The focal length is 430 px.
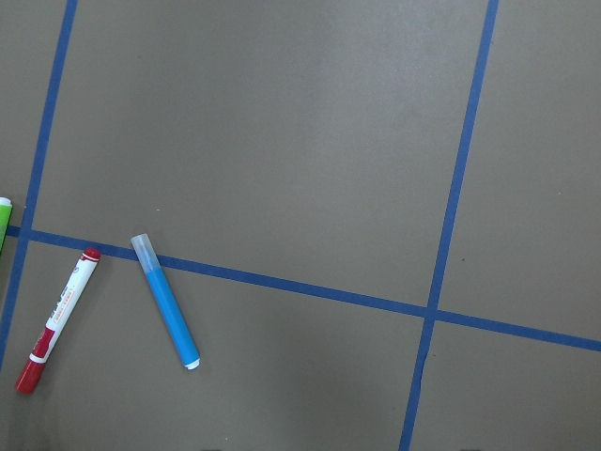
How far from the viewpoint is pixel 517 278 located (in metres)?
0.422

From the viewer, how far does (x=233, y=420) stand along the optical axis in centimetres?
41.2

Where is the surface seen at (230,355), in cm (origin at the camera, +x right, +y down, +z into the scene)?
(-6.7, 12.5, 41.3)

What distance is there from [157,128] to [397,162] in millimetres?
234

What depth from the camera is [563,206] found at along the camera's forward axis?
0.424 meters

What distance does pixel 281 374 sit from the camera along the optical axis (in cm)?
41.4

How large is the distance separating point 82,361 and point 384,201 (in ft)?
1.070

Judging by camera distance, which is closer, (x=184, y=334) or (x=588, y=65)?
(x=184, y=334)

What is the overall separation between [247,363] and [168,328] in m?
0.081

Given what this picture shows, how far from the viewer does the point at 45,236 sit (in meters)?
0.412

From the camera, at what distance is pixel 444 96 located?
42.4 centimetres

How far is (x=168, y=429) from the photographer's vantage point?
41.0cm

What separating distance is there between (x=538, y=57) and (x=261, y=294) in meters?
0.358

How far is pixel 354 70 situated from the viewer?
0.422 m

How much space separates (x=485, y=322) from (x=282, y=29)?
13.66 inches

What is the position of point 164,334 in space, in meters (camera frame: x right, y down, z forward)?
(-0.129, 0.105, 0.412)

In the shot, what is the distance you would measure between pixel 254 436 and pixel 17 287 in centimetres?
26.6

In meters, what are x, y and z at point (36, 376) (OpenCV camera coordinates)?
(-0.246, 0.141, 0.401)

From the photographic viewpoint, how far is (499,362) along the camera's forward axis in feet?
1.376
